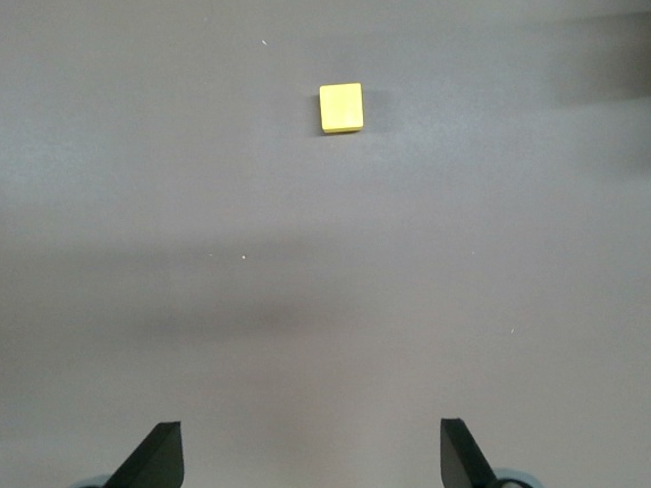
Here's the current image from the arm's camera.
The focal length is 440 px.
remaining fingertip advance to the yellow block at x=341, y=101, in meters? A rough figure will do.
0.38 meters or so.
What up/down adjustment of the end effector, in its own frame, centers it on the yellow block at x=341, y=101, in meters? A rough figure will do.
Shift 0.21 meters up.
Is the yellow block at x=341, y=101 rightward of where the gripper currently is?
Yep.
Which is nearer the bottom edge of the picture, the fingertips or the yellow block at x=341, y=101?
The fingertips are nearer the bottom of the picture than the yellow block at x=341, y=101.
